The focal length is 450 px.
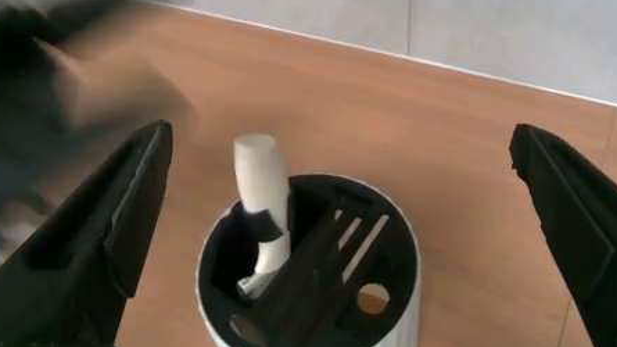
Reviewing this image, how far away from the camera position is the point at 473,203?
0.568 meters

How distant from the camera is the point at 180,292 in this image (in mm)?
533

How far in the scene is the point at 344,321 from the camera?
0.907ft

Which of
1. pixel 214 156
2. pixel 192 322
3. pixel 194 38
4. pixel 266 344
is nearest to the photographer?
pixel 266 344

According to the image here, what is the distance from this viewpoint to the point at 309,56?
0.846m

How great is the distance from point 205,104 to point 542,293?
0.575 meters

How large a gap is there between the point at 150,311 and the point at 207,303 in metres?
0.268

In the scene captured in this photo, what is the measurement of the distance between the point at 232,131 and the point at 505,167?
406 mm

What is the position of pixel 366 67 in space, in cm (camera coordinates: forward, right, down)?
(78.4, 10.2, -18.7)

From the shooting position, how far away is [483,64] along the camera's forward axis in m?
0.683

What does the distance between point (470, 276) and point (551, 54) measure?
33.9cm

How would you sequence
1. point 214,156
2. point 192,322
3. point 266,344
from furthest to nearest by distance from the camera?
point 214,156 → point 192,322 → point 266,344

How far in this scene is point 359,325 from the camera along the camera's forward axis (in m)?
0.274

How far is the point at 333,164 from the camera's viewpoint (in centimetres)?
64.5

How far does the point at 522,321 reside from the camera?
1.522ft

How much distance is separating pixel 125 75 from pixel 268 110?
0.333 meters

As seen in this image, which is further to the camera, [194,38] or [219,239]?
[194,38]

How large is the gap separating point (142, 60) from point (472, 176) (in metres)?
0.686

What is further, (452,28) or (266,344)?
(452,28)

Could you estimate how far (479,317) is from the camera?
1.548ft

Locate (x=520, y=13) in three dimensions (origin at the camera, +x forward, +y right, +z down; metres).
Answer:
(0.596, 0.286, -0.217)

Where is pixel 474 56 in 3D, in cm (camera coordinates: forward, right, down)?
(68.0, 25.4, -18.0)
